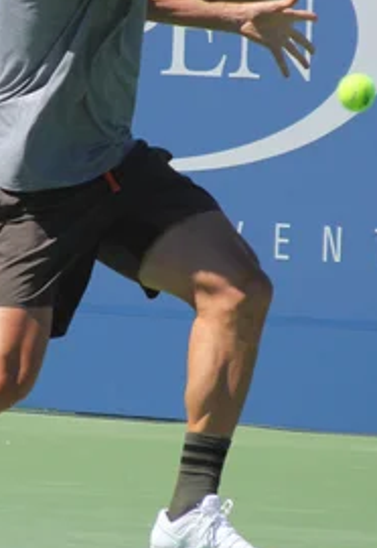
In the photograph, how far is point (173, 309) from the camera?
49.7 ft

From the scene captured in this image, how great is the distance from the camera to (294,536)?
39.0ft

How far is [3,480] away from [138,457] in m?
0.98

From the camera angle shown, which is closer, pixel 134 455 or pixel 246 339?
pixel 246 339

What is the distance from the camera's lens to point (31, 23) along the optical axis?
10718 mm

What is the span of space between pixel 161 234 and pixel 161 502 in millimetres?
1943

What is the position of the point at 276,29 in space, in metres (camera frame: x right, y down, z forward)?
(0.20, -0.56, 10.38)

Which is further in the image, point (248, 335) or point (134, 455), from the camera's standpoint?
point (134, 455)

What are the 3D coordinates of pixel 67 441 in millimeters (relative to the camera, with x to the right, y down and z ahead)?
(-386, 535, 14552)

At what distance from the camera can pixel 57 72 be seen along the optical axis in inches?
422

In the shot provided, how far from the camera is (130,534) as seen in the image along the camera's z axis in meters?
11.8

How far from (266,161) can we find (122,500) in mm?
2356

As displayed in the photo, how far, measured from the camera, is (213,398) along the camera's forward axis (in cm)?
1086

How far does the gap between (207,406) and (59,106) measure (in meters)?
0.81

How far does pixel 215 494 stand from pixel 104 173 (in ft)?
2.67

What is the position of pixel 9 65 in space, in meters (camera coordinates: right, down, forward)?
(-0.43, -0.50, 10.84)

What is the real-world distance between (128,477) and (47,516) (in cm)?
130

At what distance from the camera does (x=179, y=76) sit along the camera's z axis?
593 inches

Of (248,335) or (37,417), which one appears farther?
(37,417)

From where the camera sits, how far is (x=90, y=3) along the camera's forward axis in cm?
1067

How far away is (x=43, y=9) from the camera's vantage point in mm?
10679
